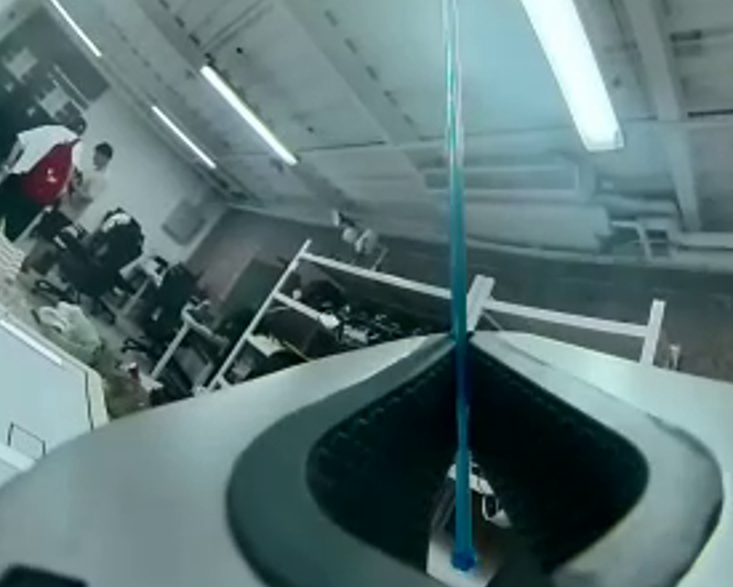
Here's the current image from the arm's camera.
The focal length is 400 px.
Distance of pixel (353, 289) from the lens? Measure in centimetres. 386.2 cm
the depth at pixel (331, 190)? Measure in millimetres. 5148 mm
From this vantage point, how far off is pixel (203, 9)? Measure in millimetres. 3021 mm
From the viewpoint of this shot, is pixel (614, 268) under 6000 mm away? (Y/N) Y
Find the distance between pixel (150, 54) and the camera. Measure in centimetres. 467.8 cm
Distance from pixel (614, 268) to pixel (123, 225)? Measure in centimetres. 534.9 cm
